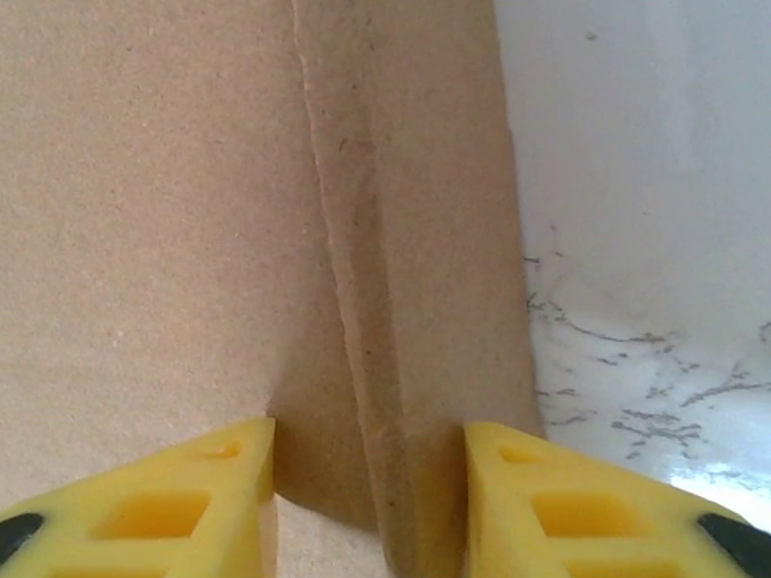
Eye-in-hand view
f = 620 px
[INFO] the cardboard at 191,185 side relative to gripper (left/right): left
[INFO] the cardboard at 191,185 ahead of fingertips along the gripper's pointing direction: 1.8 centimeters
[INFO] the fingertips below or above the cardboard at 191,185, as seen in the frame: below
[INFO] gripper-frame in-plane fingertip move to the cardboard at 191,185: left: 2.8 centimeters / up: 3.6 centimeters
